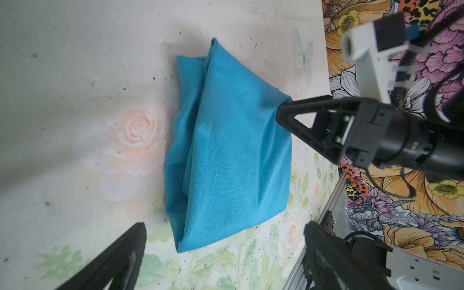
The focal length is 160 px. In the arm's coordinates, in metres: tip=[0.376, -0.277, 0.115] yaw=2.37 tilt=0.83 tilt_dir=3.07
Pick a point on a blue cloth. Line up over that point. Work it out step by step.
Blue cloth: pixel (229, 155)
Where the gripper would land: (162, 193)
Error right in the picture ≈ 0.054 m
Error up in the picture ≈ 0.037 m
Picture right, in the arm's axes = (cos(yaw), sin(yaw)) = (cos(2.37), sin(2.37)) = (-0.717, 0.697)
Picture up, in the arm's axes = (-sin(yaw), cos(yaw)) = (-0.697, -0.717)
Move = error right × picture right + error up × picture up = 0.054 × (-0.717, 0.697) + 0.037 × (-0.697, -0.717) = (-0.065, 0.011) m
Target = tip + move = (0.376, -0.277) + (-0.065, 0.011) = (0.311, -0.266) m
Length of the move = √((-0.065)² + 0.011²) = 0.066 m
Lined up before the move (within 0.02 m)? 0.066 ≥ 0.02, so no
